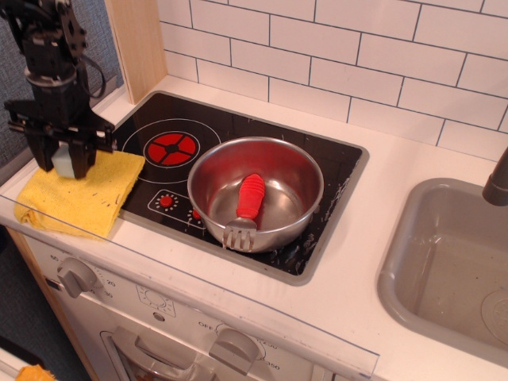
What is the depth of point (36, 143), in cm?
44.8
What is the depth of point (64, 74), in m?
0.400
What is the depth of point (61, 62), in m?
0.390
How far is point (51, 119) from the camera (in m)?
0.428
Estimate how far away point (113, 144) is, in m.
0.453
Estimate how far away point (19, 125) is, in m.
0.451
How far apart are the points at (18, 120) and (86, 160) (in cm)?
7.4
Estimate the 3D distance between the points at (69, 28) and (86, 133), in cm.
10.0
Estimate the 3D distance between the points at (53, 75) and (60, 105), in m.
0.028
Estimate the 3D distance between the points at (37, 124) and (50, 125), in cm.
2.3
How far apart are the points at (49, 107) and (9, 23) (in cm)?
7.6
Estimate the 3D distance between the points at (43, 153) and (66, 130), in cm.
3.3
